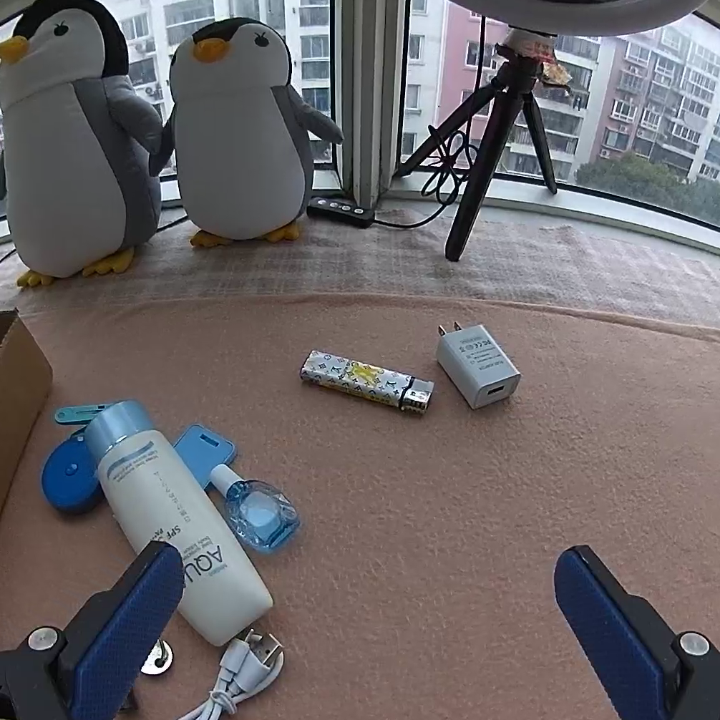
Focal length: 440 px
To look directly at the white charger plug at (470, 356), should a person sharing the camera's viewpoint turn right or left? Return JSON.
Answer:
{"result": "right"}
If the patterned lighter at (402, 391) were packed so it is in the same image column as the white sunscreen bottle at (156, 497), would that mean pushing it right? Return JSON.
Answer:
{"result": "no"}
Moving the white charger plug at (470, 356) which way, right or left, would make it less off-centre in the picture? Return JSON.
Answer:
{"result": "left"}
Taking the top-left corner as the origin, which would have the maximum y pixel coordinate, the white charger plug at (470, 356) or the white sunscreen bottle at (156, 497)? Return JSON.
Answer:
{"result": "the white sunscreen bottle"}
